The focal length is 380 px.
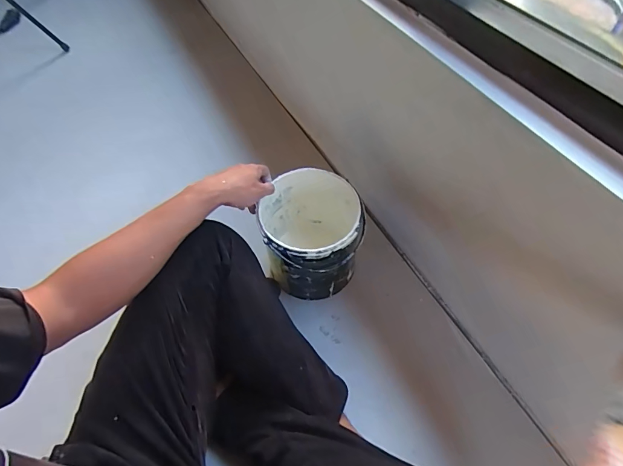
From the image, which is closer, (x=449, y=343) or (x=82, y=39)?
(x=449, y=343)

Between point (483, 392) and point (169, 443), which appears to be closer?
point (169, 443)

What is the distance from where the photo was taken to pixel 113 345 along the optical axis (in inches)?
20.74

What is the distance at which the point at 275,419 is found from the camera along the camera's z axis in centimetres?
54.2

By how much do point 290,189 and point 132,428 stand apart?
0.454 metres

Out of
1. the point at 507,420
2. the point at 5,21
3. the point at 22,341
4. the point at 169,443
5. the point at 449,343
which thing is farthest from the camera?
the point at 5,21

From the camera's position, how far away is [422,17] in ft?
1.745

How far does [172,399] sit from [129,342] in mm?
98

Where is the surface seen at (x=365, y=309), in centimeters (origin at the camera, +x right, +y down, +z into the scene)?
(10.8, 15.5, 76.7)

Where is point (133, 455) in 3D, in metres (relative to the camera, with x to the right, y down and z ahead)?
(-0.218, 0.272, 0.465)

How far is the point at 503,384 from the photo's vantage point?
655mm

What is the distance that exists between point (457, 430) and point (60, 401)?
735 mm

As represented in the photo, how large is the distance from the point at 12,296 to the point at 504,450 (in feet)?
2.348

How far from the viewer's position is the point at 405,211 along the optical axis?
917mm

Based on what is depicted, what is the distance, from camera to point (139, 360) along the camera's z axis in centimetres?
51.3

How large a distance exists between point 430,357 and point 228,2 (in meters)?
1.432

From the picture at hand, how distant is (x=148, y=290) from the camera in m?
0.520

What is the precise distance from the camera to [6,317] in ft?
1.209

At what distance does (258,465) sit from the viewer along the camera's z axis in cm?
54.7

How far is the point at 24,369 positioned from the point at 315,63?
1.248 m

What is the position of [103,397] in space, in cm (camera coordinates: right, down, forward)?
(-27.7, 21.9, 50.5)

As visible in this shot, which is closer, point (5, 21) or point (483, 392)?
point (483, 392)

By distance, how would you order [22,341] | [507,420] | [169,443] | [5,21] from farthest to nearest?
[5,21]
[507,420]
[169,443]
[22,341]
